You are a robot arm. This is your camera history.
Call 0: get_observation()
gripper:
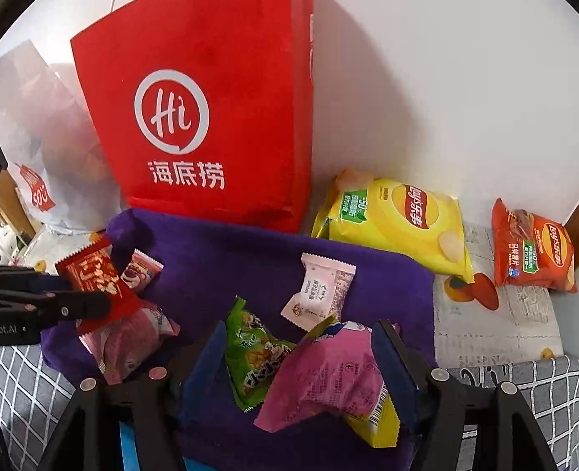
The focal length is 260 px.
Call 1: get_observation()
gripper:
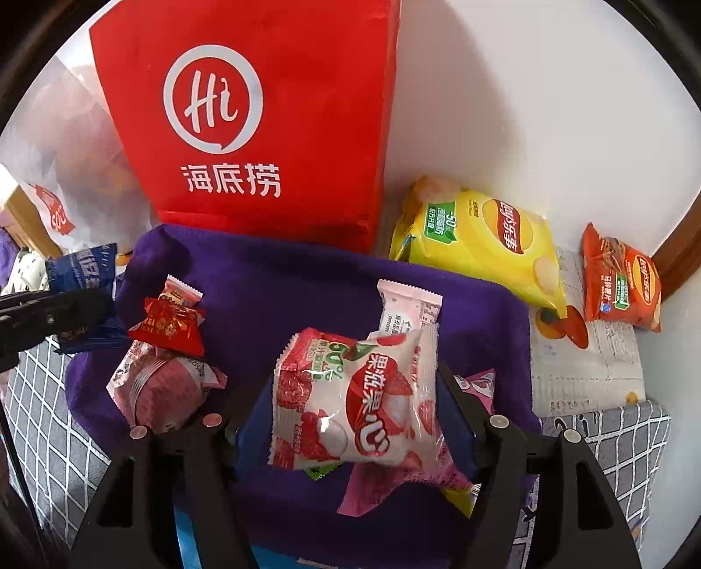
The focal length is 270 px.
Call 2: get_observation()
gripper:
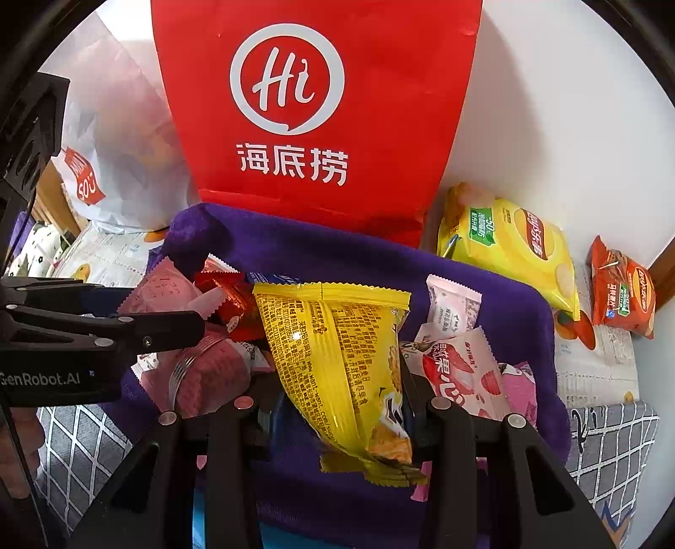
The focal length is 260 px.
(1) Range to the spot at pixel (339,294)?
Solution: 0.097 meters
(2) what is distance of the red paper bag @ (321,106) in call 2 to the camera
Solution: 0.136 meters
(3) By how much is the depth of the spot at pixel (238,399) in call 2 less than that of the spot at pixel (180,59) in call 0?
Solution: 0.071 meters
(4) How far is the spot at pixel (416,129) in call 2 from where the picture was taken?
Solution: 0.131 meters
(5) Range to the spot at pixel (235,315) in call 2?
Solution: 0.158 meters
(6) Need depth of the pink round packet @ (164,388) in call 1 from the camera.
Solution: 0.125 meters
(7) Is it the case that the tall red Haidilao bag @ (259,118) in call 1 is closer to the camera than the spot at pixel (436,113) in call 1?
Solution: Yes
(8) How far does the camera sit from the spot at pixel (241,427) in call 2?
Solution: 0.067 meters
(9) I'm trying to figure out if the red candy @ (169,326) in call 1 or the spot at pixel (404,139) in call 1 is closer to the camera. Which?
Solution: The red candy @ (169,326) in call 1
